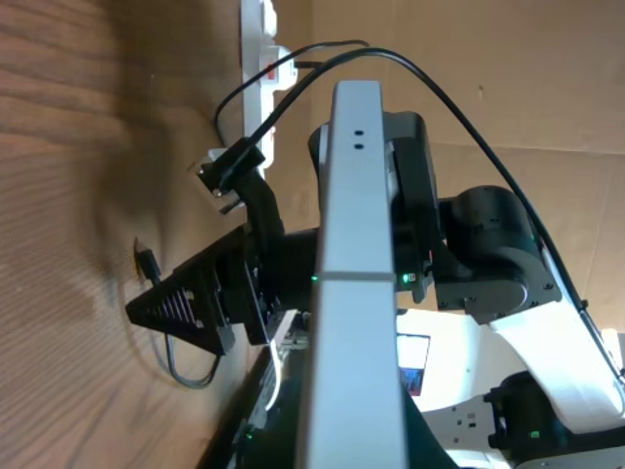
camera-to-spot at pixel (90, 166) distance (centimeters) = 28.2
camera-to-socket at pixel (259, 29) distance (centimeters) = 50.6
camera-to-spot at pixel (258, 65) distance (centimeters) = 51.4
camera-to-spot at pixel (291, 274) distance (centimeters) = 28.3
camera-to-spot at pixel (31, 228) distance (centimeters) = 24.1
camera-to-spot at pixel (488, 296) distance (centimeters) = 24.3
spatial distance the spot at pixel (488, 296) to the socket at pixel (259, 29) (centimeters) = 41.8
